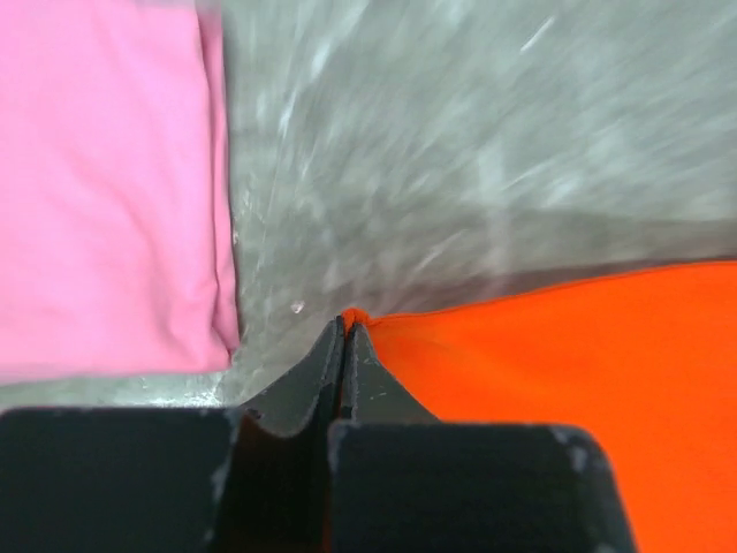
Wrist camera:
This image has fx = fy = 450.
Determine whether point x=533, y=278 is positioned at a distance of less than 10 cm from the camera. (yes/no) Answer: No.
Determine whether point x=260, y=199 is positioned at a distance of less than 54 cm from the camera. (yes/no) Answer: Yes.
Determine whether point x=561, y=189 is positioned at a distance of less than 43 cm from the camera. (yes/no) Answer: Yes.
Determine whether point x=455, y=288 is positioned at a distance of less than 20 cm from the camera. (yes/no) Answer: No.
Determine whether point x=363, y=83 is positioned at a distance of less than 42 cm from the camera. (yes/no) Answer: Yes.
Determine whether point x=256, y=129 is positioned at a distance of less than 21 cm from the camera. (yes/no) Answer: No.
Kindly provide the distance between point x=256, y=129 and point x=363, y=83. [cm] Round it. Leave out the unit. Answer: 8
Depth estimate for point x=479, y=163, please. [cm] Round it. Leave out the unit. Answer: 31
